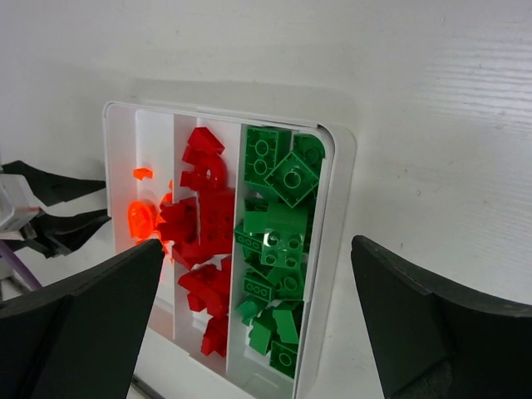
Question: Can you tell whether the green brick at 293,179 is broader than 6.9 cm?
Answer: Nope

